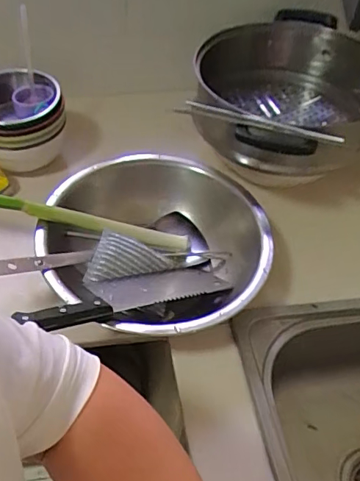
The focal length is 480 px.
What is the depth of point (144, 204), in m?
0.611
